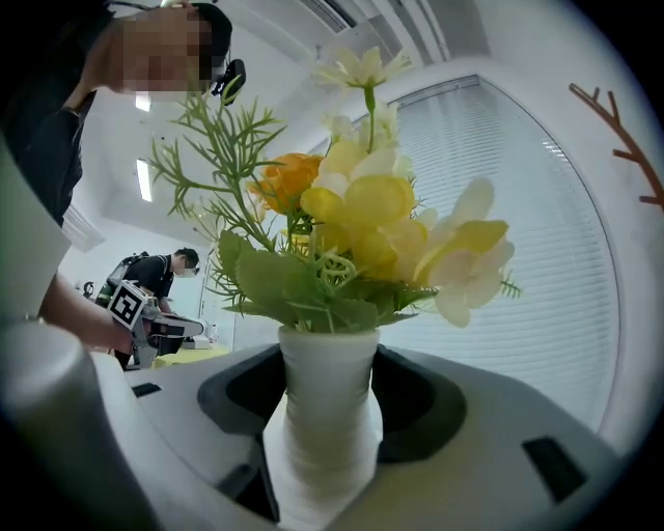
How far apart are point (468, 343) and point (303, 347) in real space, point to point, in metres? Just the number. 0.472
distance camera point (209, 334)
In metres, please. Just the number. 1.142
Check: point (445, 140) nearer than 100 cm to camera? yes
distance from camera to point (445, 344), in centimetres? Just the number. 34.9
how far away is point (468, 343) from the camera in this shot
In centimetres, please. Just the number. 31.2
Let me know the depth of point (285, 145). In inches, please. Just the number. 49.7
